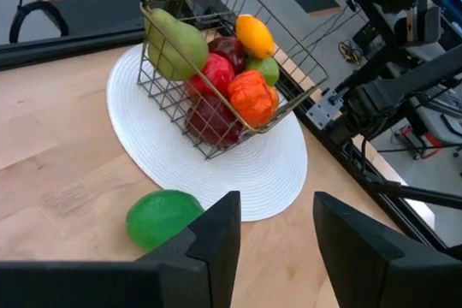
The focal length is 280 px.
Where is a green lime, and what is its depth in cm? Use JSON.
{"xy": [165, 210], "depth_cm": 28.3}
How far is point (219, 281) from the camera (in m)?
0.069
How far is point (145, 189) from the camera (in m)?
0.343
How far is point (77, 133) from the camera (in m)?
0.332
